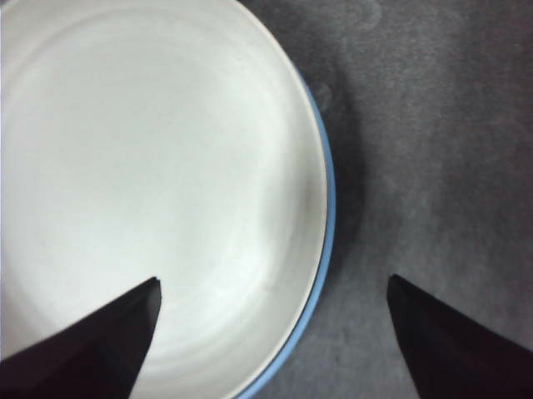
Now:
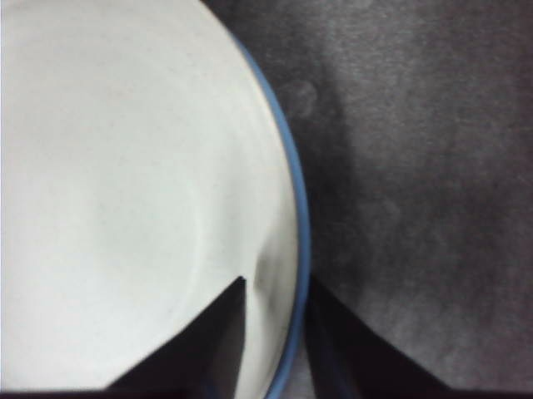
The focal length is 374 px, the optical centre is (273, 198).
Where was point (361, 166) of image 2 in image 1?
[366, 150]
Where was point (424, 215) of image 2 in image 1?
[414, 188]
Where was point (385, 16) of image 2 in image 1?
[385, 35]
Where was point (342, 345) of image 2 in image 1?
on the gripper
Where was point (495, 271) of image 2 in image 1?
[467, 230]
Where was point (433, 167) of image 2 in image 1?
[421, 151]
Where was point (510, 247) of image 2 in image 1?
[479, 211]
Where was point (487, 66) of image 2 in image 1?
[463, 75]
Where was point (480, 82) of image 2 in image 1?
[457, 88]
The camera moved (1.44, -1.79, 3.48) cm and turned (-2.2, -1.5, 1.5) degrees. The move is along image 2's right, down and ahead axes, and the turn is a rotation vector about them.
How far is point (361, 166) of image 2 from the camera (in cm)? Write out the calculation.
In image 1: (366, 150)
Lens distortion: small
Without the rotation = (366, 150) rotated by (2.2, 1.5, -1.5) degrees = (376, 132)
Shift in y = 132 - 166 = -34 px
Pixels from centre = 132 - 198 = -66 px
Depth = (focal length · move down - pixels from centre · move ahead) / shift = (374 · (-1.79) - (-66) · 3.48) / (-34) = (-669.46 - (-229.68)) / (-34) = -439.78 / (-34) = 12.9 cm
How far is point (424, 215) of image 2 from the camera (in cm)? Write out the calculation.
In image 1: (414, 188)
Lens distortion: small
Without the rotation = (414, 188) rotated by (2.2, 1.5, -1.5) degrees = (425, 170)
Shift in y = 170 - 215 = -45 px
Pixels from centre = 170 - 198 = -28 px
Depth = (focal length · move down - pixels from centre · move ahead) / shift = (374 · (-1.79) - (-28) · 3.48) / (-45) = (-669.46 - (-97.44)) / (-45) = -572.02 / (-45) = 12.7 cm
